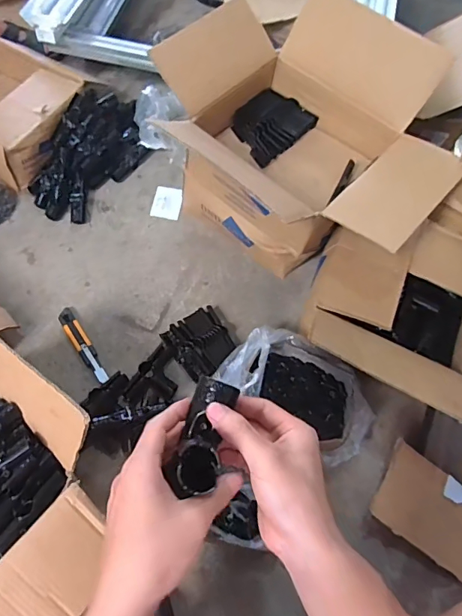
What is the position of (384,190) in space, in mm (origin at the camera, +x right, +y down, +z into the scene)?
(249, -193, 817)

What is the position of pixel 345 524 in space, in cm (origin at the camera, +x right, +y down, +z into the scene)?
(19.3, 37.6, 80.1)

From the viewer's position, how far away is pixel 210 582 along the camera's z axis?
28.23 inches

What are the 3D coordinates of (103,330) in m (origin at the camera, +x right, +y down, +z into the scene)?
(-0.265, 0.048, 0.921)

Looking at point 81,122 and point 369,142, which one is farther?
point 81,122

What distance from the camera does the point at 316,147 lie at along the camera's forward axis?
1.028m

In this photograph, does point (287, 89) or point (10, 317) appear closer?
point (10, 317)

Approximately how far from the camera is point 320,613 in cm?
35.8

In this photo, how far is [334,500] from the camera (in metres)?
0.820

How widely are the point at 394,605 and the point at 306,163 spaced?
2.876ft

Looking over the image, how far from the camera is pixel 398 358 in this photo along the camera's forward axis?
2.578 ft

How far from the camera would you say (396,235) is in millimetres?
778

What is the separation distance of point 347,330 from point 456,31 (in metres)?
0.863

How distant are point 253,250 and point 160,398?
16.05 inches

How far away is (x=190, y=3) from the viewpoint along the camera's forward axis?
1465 millimetres

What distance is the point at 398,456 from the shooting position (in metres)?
0.799

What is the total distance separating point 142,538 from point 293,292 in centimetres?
78.0

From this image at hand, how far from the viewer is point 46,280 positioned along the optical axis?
0.965 meters

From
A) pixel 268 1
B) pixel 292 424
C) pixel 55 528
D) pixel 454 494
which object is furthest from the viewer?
pixel 268 1

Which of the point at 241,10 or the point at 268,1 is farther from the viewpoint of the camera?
the point at 268,1

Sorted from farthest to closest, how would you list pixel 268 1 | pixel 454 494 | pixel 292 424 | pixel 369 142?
pixel 268 1
pixel 369 142
pixel 454 494
pixel 292 424

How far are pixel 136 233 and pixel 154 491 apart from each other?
0.814 metres

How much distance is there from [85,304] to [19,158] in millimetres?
374
